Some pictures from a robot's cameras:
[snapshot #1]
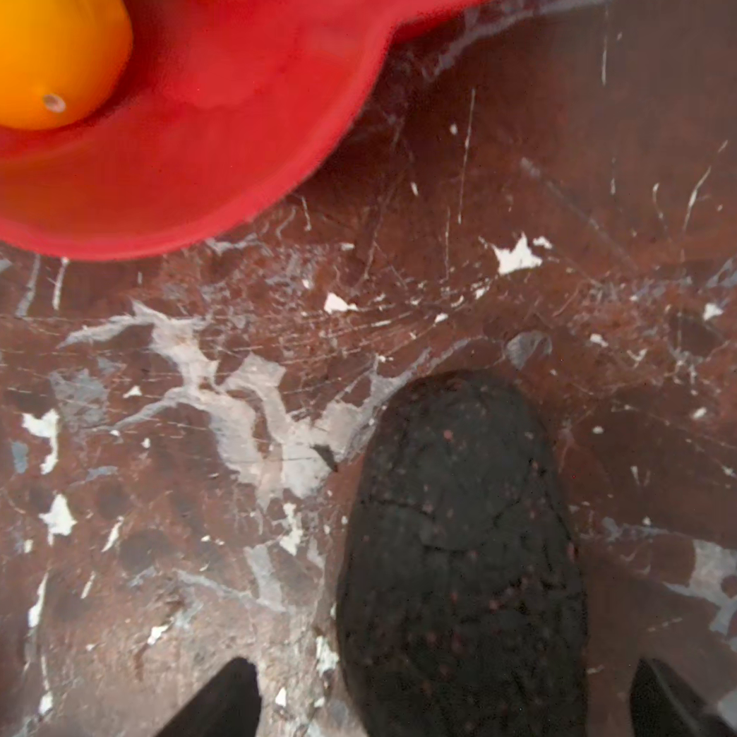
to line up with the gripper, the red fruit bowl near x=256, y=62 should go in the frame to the right.
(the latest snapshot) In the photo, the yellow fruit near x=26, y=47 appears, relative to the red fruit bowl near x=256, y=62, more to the left.
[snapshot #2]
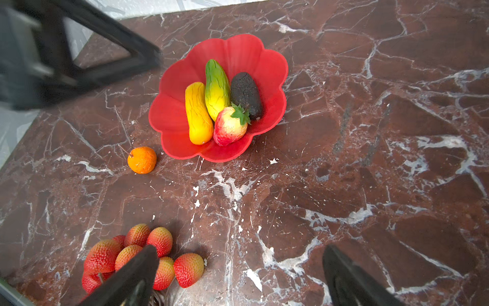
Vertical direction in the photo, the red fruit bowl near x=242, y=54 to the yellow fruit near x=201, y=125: down.
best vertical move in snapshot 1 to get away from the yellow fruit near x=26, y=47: down
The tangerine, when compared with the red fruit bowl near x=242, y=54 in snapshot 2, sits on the left.
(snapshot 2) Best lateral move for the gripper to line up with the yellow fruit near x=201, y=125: left.
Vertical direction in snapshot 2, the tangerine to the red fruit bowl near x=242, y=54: up.
